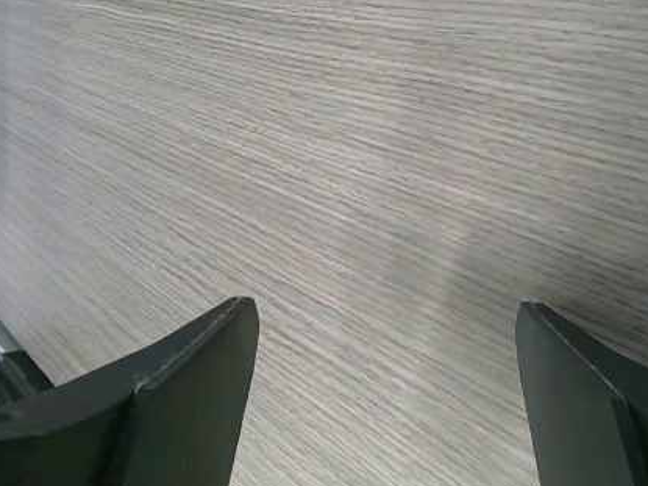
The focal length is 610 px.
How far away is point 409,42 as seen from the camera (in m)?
0.174

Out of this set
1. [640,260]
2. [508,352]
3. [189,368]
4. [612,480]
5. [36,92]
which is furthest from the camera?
[36,92]

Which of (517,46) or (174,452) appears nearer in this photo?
(174,452)

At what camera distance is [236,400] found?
136mm

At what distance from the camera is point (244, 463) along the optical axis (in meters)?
0.252

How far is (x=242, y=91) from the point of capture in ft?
0.765

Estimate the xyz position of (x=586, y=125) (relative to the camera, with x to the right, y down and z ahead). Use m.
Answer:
(0.062, -0.028, 0.138)

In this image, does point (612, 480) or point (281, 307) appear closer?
point (612, 480)

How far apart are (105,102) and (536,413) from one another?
0.869ft

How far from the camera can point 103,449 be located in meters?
0.078

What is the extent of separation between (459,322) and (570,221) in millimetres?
44

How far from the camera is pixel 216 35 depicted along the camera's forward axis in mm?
243

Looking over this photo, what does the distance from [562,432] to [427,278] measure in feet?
0.243

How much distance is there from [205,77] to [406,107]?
10.6 centimetres

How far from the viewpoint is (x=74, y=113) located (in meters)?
0.344

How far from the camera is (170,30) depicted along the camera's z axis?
0.877ft

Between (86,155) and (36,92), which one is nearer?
(86,155)

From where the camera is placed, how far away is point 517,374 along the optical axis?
156mm

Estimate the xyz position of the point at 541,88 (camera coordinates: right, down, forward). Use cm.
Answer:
(5.3, -3.8, 14.5)

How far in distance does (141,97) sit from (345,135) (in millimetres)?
134

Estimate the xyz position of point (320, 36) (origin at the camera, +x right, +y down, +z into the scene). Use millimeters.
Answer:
(-1, -67, 201)

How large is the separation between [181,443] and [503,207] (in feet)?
0.318

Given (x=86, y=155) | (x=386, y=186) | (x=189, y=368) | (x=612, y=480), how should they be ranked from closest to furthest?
(x=612, y=480) < (x=189, y=368) < (x=386, y=186) < (x=86, y=155)
